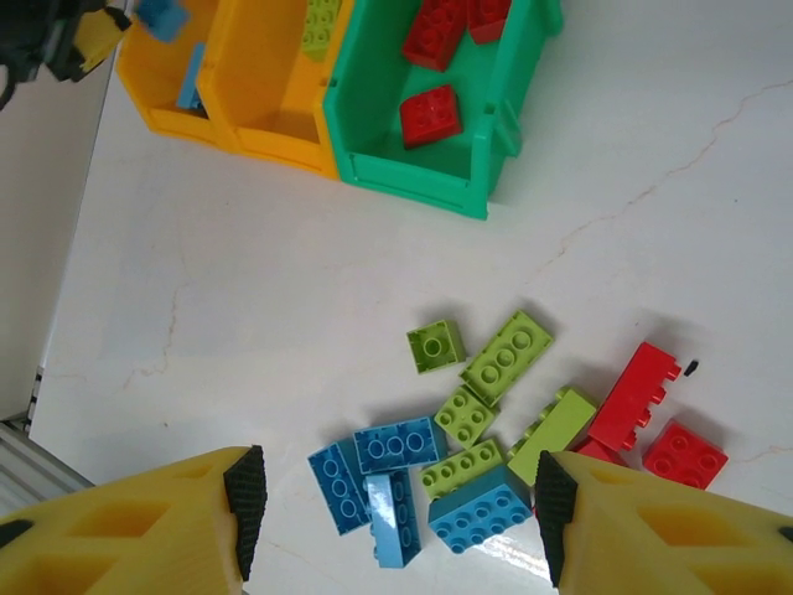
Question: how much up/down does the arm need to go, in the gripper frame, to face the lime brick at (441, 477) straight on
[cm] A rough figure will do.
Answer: 19 centimeters down

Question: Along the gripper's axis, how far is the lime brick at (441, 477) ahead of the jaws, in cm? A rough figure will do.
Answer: 18 centimeters

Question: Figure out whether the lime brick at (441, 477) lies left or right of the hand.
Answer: right

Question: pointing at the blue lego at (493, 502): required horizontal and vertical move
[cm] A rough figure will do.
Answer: 6 centimeters to the right and 19 centimeters down

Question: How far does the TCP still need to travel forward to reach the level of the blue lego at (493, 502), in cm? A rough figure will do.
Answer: 15 centimeters

